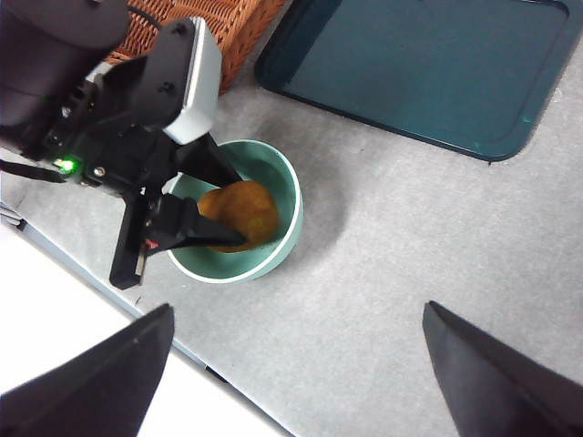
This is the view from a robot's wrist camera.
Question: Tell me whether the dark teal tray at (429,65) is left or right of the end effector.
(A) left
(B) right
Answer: (B)

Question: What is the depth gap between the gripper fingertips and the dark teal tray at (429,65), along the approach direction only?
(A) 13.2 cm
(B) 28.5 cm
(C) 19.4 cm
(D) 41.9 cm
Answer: (B)

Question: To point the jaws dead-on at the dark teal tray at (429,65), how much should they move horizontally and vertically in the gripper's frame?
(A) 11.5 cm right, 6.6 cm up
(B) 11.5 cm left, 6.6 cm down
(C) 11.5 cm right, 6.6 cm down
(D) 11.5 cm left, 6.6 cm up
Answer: (A)

